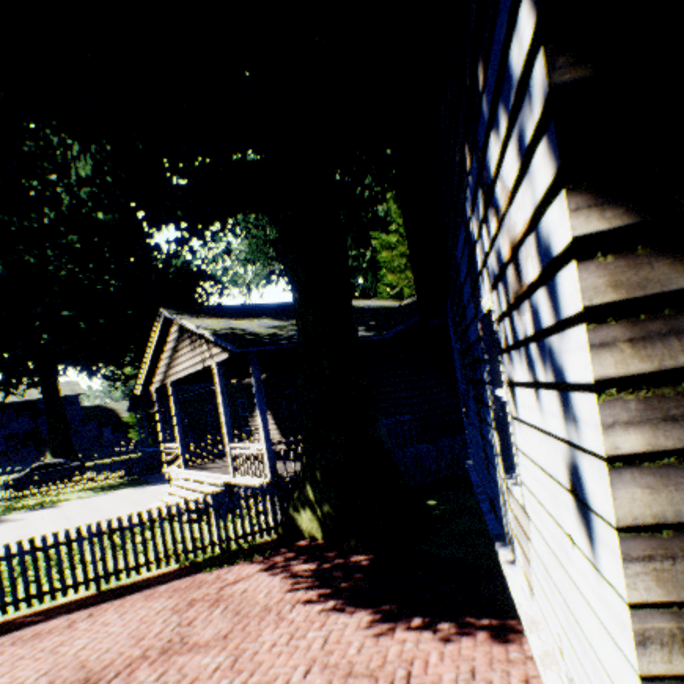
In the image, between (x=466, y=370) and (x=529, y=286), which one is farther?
(x=466, y=370)

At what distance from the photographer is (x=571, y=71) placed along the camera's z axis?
69.8 inches

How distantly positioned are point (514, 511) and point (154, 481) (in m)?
24.2

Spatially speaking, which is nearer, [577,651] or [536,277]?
[536,277]

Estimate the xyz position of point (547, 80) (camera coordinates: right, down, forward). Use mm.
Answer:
(643, -814, 1784)

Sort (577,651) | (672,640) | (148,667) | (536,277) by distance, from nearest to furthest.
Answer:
(672,640)
(536,277)
(577,651)
(148,667)

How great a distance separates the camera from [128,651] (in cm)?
606

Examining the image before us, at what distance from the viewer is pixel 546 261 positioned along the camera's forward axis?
2088 millimetres

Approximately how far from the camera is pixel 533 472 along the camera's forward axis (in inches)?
120

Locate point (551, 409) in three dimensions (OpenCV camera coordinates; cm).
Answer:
(94, 32, 235)

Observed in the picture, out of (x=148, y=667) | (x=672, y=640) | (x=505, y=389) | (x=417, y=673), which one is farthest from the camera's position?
(x=148, y=667)

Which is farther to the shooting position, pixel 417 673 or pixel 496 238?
pixel 417 673

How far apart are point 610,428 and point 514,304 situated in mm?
1341

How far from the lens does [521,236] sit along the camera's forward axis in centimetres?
250

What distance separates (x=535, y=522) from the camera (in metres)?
3.25

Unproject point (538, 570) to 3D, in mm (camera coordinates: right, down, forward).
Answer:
(1330, 1569, 3391)

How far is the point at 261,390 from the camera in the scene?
40.9ft

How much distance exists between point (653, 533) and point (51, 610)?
31.8 ft

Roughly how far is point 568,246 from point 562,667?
8.75 feet

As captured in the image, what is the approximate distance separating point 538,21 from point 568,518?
191 centimetres

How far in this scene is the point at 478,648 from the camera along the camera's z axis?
5.25 meters

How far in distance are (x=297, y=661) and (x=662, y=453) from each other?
5.24 m

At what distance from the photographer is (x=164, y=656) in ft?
19.1
